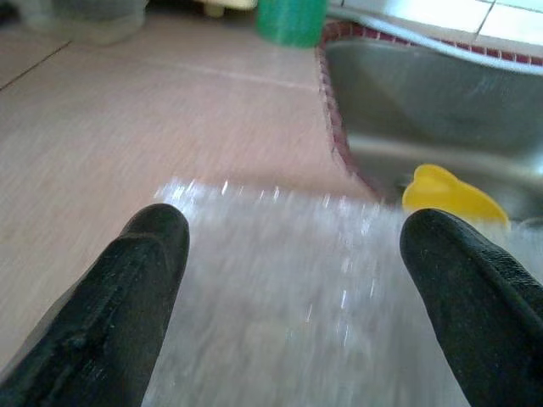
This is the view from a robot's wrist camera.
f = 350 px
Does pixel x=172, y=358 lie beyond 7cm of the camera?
Yes

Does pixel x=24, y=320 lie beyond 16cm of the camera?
No

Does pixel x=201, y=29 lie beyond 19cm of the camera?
Yes

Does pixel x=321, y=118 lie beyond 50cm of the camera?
No

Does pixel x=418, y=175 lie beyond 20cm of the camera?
Yes

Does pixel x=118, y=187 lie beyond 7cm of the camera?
Yes

